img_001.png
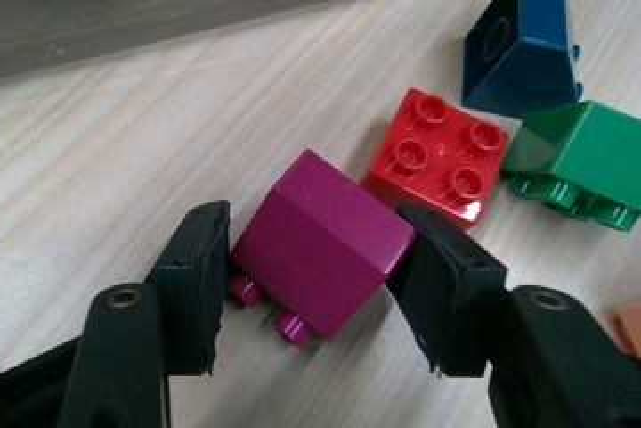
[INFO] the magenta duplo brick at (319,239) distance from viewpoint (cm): 8
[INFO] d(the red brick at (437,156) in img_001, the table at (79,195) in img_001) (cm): 10
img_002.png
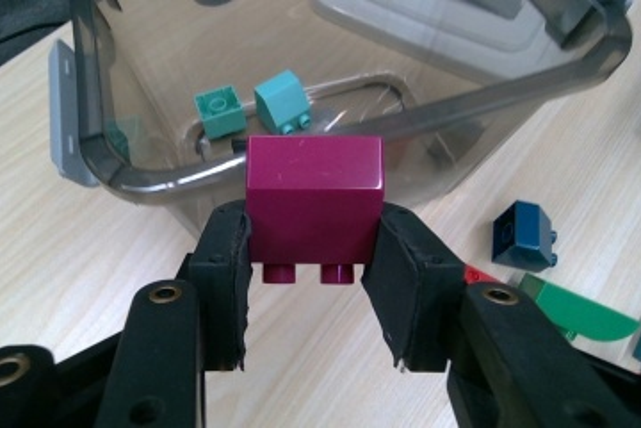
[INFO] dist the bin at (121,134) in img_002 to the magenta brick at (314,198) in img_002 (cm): 12
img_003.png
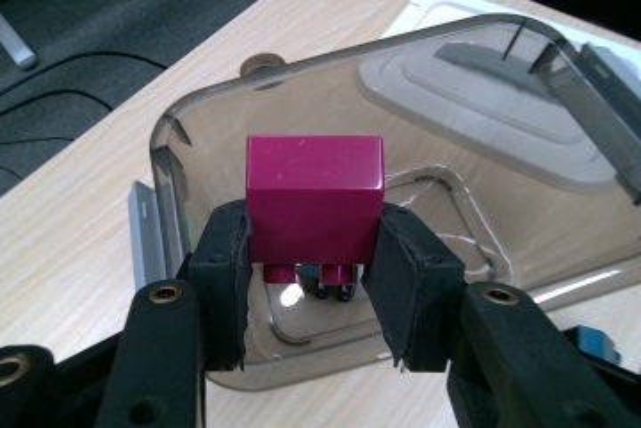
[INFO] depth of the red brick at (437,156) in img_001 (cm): 11
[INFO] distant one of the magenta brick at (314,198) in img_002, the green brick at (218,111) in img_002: green brick
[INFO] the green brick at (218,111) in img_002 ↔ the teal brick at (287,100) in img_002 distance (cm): 5
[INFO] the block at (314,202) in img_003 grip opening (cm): 3
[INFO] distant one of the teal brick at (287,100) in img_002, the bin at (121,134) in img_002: teal brick
